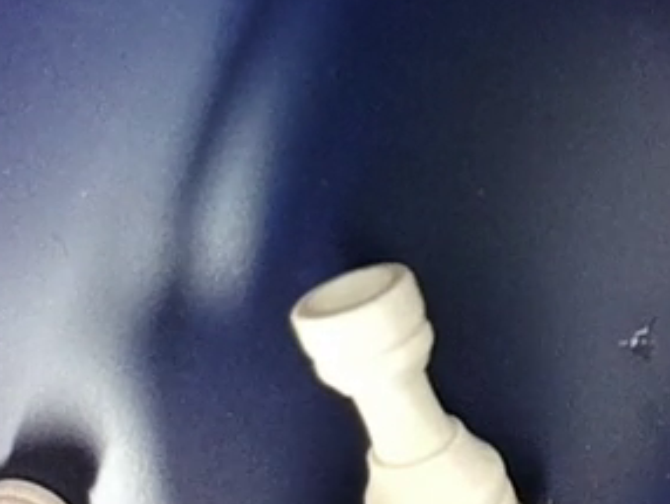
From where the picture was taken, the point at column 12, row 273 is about 94 mm away.
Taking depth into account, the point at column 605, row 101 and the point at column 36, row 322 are 74 mm apart.
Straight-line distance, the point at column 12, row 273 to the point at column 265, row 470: 39 mm.
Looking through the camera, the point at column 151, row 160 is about 91 mm away.
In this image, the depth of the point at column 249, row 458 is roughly 100 mm.
